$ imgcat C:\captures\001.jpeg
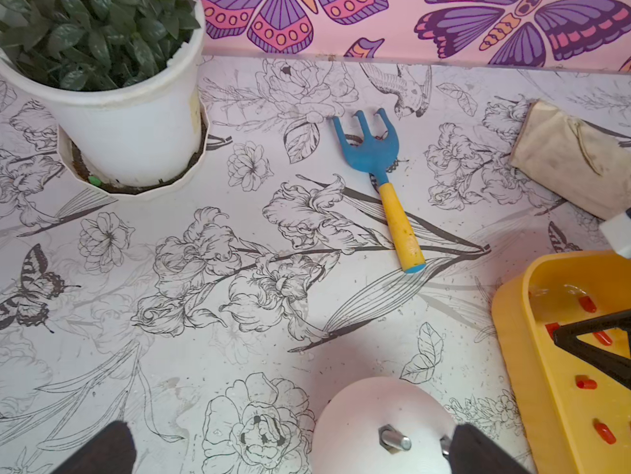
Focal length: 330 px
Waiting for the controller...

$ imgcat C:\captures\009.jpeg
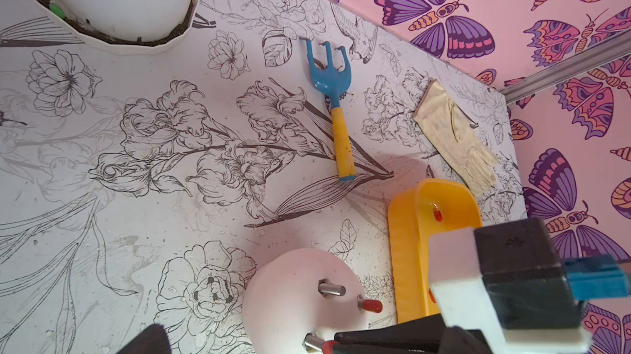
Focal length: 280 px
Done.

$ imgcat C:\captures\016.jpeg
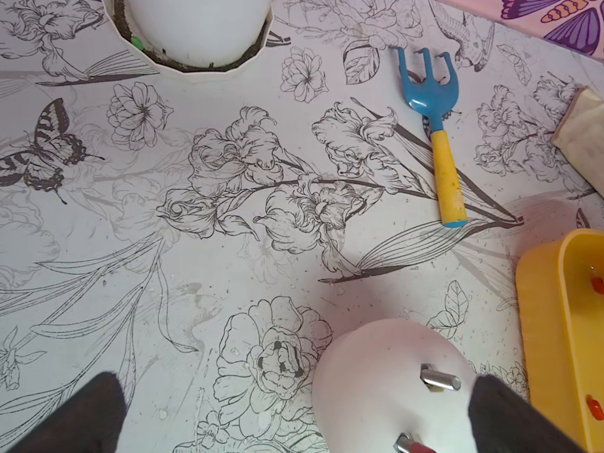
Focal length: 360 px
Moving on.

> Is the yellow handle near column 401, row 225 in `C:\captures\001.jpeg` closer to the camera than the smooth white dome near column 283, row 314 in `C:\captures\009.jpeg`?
No
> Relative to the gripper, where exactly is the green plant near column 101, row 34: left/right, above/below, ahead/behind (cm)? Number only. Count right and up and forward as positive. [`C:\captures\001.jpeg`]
(-13.6, +11.5, +21.0)
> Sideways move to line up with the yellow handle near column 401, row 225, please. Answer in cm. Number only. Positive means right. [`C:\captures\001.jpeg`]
+12.2
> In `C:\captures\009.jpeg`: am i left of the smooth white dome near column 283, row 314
No
